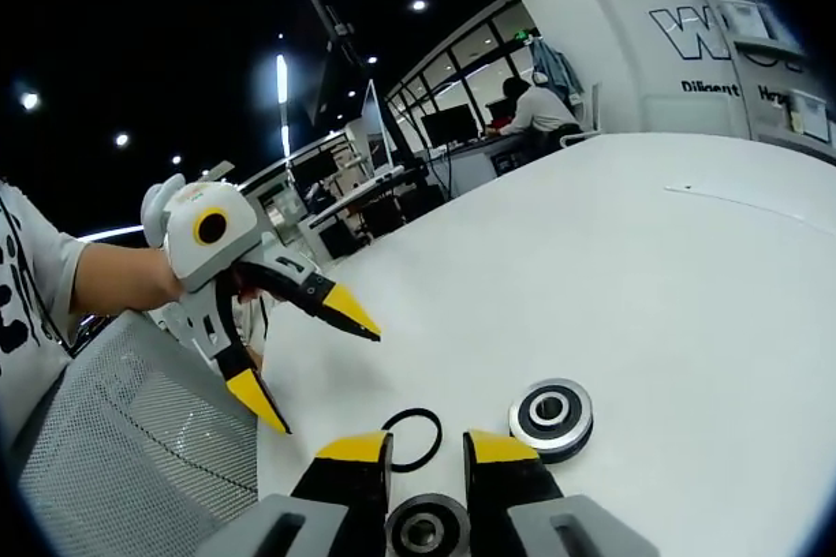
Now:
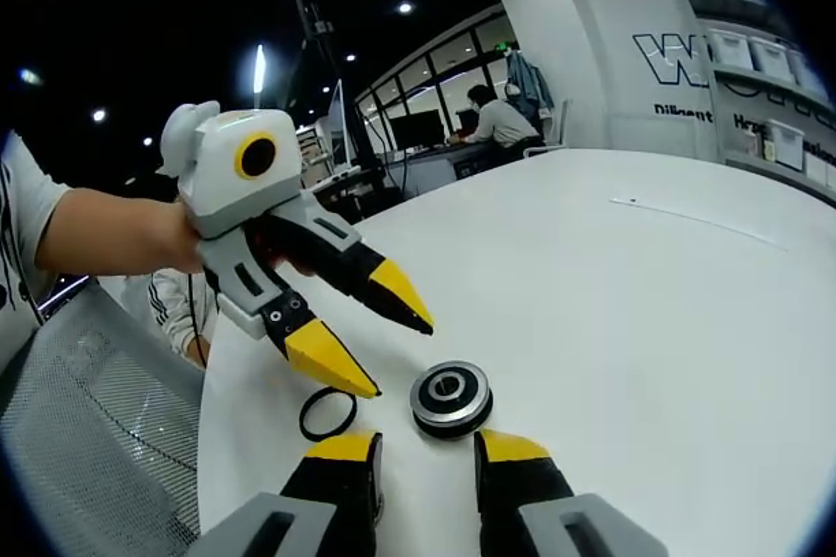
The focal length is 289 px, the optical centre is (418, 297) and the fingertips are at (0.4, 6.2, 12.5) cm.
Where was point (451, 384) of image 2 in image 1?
[551, 405]
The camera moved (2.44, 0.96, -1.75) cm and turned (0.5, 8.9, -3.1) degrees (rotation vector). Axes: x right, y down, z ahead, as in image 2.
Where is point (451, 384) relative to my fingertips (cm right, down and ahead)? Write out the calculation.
Match in image 1: (551, 405)
Lens distortion: too large to triangulate
Estimated depth ≈ 14.6 cm
Right of the camera ≈ 1.7 cm
Down from the camera ≈ 4.6 cm
Offset = (right, down, depth) - fingertips = (1.7, 4.6, 14.6) - (0.4, 6.2, 12.5) = (1.3, -1.6, 2.1) cm
Would closing now pinch that exact spot? no
